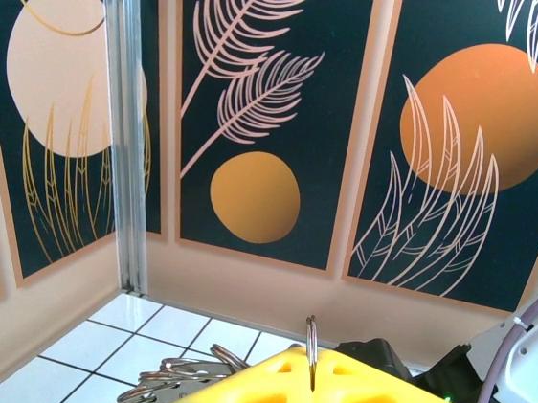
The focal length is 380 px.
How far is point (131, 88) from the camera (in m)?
0.67
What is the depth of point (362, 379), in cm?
7.5
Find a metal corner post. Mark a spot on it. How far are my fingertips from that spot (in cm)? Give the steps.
Where the fingertips would meet: pixel (310, 369), depth ≈ 9.4 cm
Metal corner post: pixel (122, 13), depth ≈ 61.6 cm
Ahead = object depth − fingertip depth = 61.6 − 9.4 = 52.2 cm
Right of the fingertips ≈ -30.1 cm
Down from the fingertips ≈ -39.3 cm
Total distance = √(ahead² + right² + down²) = √(52.2² + (-30.1)² + (-39.3)²) = 71.9 cm
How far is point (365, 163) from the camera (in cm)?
64.6
